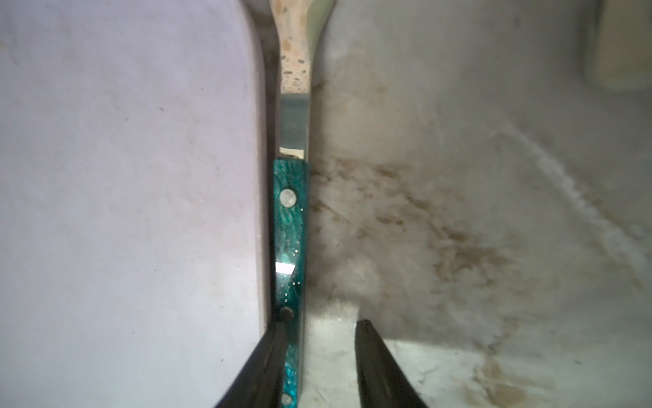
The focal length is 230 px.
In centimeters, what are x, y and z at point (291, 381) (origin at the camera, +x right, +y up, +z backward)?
(-1.4, -7.5, -10.3)

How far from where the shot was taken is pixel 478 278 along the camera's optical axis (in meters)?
0.084

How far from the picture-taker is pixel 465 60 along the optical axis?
0.222ft

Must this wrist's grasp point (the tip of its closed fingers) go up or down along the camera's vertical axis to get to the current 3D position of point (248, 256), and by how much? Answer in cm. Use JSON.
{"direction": "up", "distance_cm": 3.0}

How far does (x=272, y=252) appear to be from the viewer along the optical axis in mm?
98

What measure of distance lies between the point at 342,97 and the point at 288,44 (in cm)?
2.3

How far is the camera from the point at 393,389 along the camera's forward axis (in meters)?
0.061

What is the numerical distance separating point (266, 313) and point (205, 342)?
42 mm

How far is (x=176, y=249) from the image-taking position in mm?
104

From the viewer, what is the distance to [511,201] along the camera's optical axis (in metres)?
0.075

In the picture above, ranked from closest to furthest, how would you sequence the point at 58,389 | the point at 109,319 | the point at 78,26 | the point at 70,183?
the point at 78,26, the point at 70,183, the point at 109,319, the point at 58,389

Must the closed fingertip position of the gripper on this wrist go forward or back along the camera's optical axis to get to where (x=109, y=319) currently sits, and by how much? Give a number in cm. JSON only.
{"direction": "forward", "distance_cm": 3.1}

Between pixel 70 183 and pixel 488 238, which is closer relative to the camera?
pixel 488 238

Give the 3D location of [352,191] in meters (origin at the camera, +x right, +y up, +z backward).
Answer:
(0.012, 0.004, -0.084)

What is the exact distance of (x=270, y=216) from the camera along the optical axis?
0.306ft

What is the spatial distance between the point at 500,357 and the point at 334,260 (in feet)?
0.243

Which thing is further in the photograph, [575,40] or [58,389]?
[58,389]

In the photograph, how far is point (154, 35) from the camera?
0.265 ft

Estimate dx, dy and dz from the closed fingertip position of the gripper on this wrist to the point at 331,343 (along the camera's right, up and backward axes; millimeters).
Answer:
(4, -9, -9)

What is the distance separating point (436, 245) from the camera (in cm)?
8.3

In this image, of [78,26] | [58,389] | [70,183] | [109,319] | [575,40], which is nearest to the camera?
[575,40]

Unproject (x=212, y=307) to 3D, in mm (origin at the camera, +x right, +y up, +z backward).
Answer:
(-52, -46, -109)

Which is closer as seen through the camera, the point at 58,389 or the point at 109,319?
the point at 109,319

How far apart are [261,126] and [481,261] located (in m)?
0.091

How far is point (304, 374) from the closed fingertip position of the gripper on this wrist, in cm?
3.4

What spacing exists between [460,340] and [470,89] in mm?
87

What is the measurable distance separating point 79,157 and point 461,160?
0.155 meters
